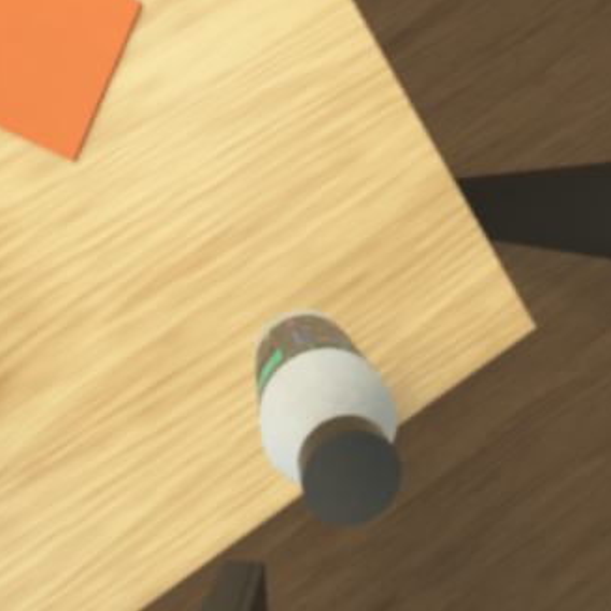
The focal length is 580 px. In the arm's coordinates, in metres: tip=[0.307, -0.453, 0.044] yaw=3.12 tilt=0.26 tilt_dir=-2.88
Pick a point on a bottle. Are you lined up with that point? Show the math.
Bottle: at (326, 417)
Where the gripper would land: (389, 442)
Error right in the image ≈ -0.016 m
Error up in the image ≈ 0.003 m
Image right, in the arm's axes = (cos(yaw), sin(yaw)) = (cos(3.12), sin(3.12)) = (-1.000, 0.022)
Image up, in the arm's axes = (-sin(yaw), cos(yaw)) = (-0.022, -1.000)
Move = error right * image right + error up * image up = -0.016 * (-1.000, 0.022) + 0.003 * (-0.022, -1.000) = (0.016, -0.003) m
Target = tip + move = (0.307, -0.453) + (0.016, -0.003) = (0.323, -0.456) m
Length of the move = sqrt(0.016^2 + (-0.003)^2) = 0.016 m
Lined up (within 0.02 m)? 0.016 < 0.02, so yes
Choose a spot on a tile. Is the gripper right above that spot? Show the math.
Tile: at (12, 32)
Where the gripper would land: (389, 442)
Error right in the image ≈ -0.128 m
Error up in the image ≈ 0.141 m
Image right, in the arm's axes = (cos(yaw), sin(yaw)) = (cos(3.12), sin(3.12)) = (-1.000, 0.022)
Image up, in the arm's axes = (-sin(yaw), cos(yaw)) = (-0.022, -1.000)
Move = error right * image right + error up * image up = -0.128 * (-1.000, 0.022) + 0.141 * (-0.022, -1.000) = (0.125, -0.144) m
Target = tip + move = (0.307, -0.453) + (0.125, -0.144) = (0.432, -0.597) m
Length of the move = sqrt(0.125^2 + (-0.144)^2) = 0.191 m
Lined up (within 0.02 m)? 0.191 >= 0.02, so no
